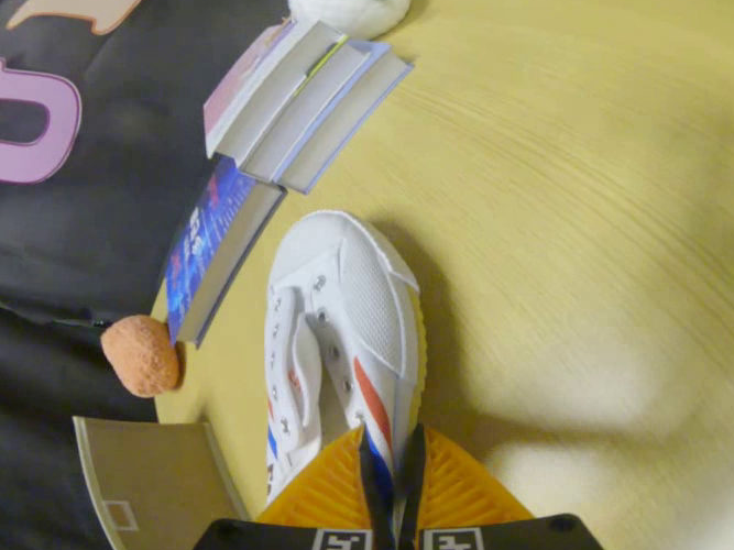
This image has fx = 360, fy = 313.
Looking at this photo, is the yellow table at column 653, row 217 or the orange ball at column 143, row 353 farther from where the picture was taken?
The orange ball
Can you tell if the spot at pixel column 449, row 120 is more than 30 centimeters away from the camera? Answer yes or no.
No
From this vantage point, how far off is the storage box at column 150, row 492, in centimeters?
About 24.0 centimeters
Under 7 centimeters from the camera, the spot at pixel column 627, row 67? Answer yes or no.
No
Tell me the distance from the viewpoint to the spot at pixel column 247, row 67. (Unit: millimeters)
About 324 millimeters
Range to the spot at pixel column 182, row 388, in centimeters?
About 47.3 centimeters
